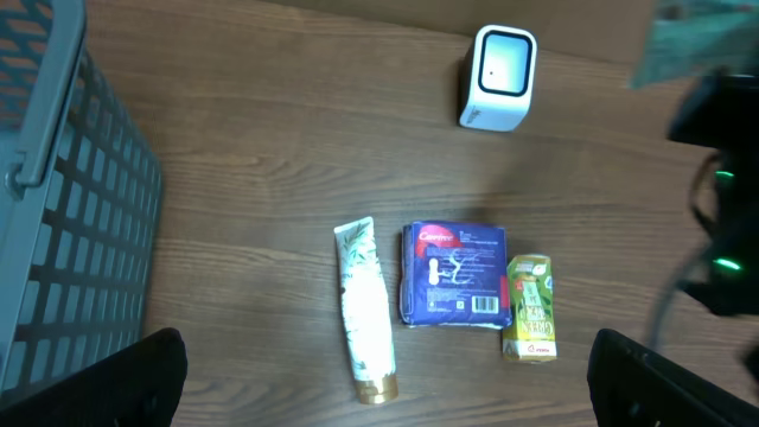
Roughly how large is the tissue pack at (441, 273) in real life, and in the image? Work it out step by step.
True size: about 12.4 cm
Endpoints: (404, 272), (506, 275)
Size in the image = sqrt((506 - 404)^2 + (275 - 272)^2) = 102 px
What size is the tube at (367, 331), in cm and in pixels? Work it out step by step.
True size: about 20.9 cm
Endpoints: (355, 222), (376, 404)
Size in the image = sqrt((376 - 355)^2 + (404 - 222)^2) = 183 px
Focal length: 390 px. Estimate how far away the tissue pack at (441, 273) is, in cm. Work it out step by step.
Depth = focal length * true size / size in the image = 390 * 12.4 / 102 = 47.4 cm
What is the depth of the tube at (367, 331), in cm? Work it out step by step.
Depth = focal length * true size / size in the image = 390 * 20.9 / 183 = 44.5 cm
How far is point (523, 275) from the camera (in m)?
0.495
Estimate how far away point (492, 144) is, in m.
0.580
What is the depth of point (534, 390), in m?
0.498
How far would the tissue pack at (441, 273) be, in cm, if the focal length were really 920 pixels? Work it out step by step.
Depth = focal length * true size / size in the image = 920 * 12.4 / 102 = 111.8 cm
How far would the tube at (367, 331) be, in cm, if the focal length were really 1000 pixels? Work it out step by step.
Depth = focal length * true size / size in the image = 1000 * 20.9 / 183 = 114.2 cm
